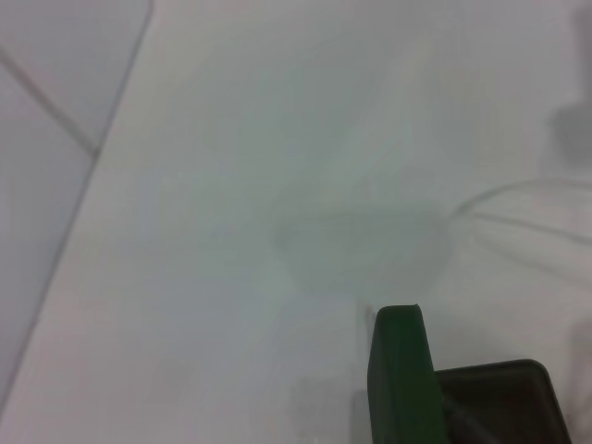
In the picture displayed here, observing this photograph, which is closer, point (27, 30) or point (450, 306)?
point (450, 306)

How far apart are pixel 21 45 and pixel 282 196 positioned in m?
0.20

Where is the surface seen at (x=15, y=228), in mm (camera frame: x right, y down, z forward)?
(-181, 2, 375)

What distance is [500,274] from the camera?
30.4 cm

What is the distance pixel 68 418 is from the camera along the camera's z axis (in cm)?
34.4

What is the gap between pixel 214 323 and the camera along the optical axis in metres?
0.35

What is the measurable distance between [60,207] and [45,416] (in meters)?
0.15

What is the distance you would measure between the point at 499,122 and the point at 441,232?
0.08 metres

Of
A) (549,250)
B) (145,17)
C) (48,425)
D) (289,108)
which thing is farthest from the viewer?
(145,17)

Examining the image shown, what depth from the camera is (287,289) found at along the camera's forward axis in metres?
0.34

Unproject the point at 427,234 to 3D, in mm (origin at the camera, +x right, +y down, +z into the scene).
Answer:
(81, 6, 330)

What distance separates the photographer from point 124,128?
18.33 inches

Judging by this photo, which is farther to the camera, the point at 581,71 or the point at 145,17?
the point at 145,17

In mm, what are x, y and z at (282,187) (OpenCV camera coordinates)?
(-5, -25, 383)

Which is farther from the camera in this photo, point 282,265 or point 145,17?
point 145,17

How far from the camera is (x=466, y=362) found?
286mm

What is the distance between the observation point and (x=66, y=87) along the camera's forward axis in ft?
1.40

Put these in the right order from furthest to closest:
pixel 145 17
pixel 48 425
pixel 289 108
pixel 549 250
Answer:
1. pixel 145 17
2. pixel 289 108
3. pixel 48 425
4. pixel 549 250

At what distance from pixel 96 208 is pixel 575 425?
0.34 metres

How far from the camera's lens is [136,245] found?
0.40 m

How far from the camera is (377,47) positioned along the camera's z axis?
420 millimetres

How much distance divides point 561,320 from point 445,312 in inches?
2.19

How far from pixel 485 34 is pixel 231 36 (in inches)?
8.14
